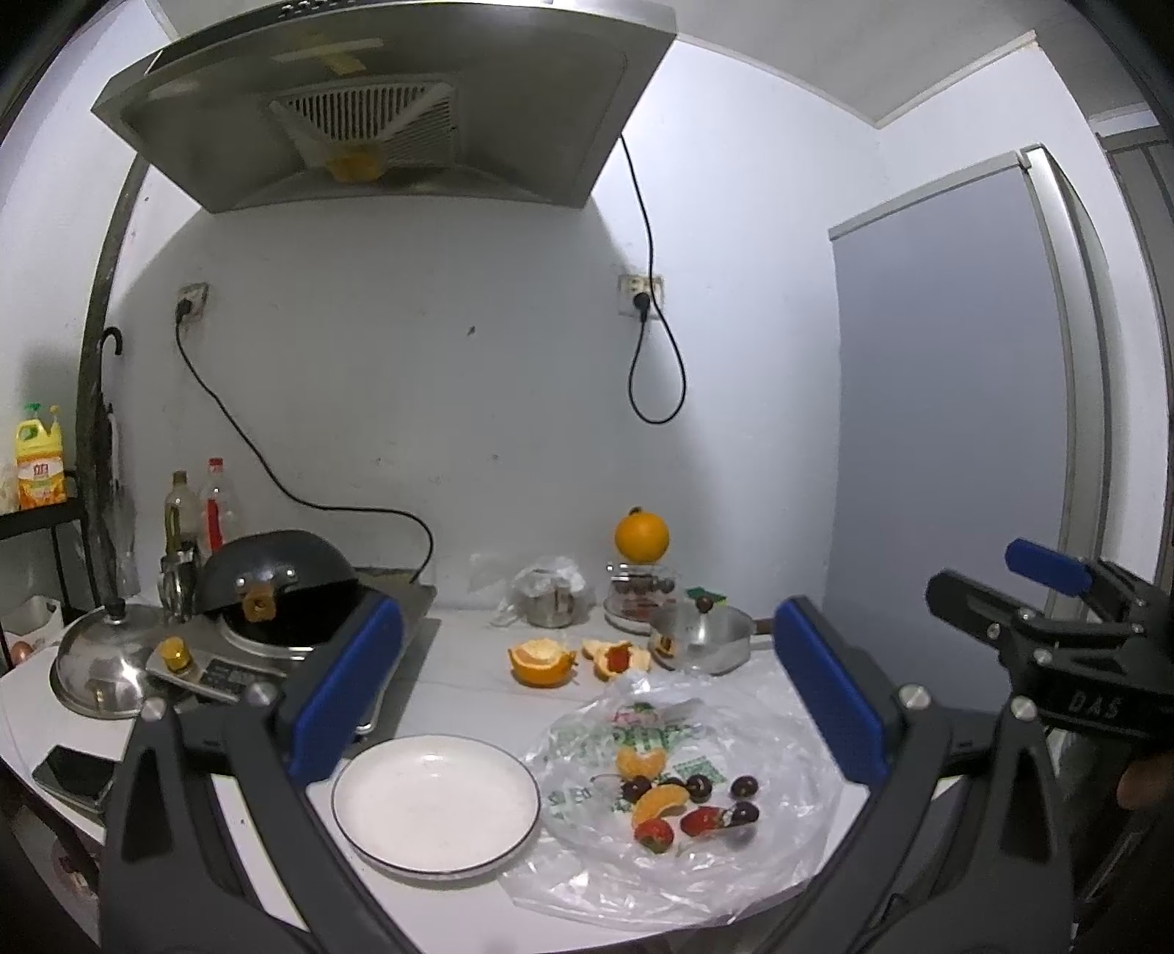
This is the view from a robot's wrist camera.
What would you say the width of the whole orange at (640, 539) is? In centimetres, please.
approximately 9.8 centimetres
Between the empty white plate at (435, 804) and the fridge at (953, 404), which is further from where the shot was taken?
the fridge
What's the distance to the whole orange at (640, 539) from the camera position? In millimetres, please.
approximately 748 millimetres
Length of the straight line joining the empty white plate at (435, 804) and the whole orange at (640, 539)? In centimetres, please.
approximately 52.9 centimetres
